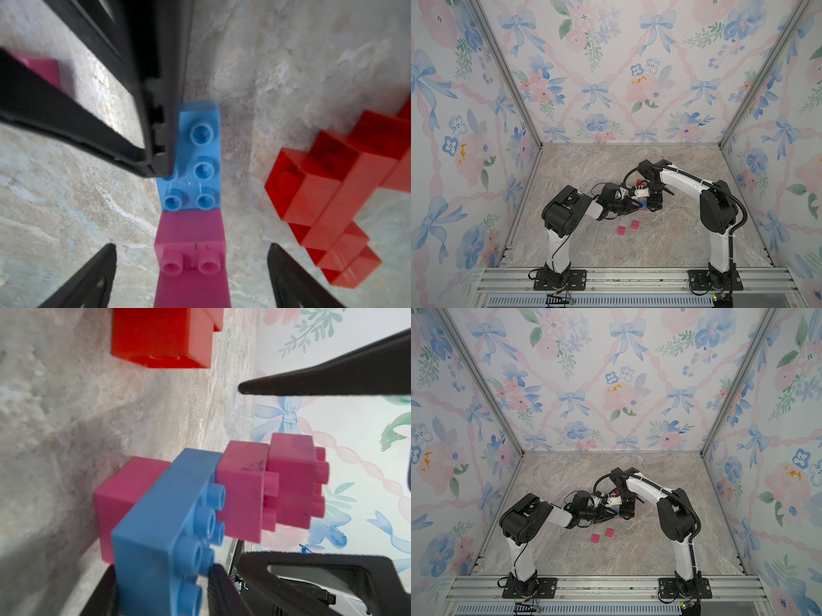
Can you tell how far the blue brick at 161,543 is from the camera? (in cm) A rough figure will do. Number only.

7

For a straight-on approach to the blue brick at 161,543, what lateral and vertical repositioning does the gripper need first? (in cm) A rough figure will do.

left by 0 / up by 3

